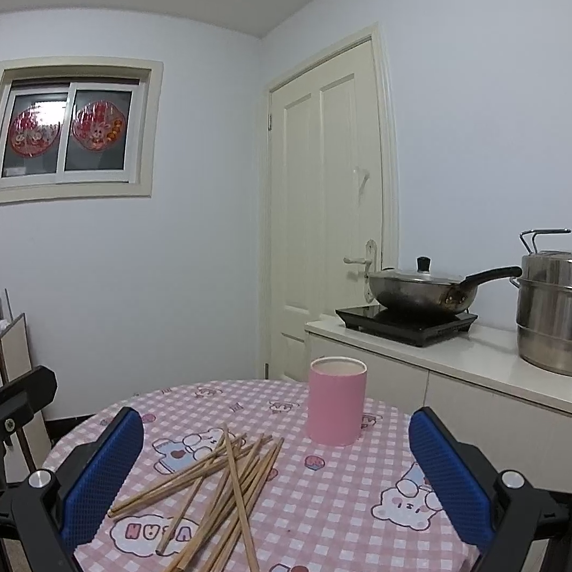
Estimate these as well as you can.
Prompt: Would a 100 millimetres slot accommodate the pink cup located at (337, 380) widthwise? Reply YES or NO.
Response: YES

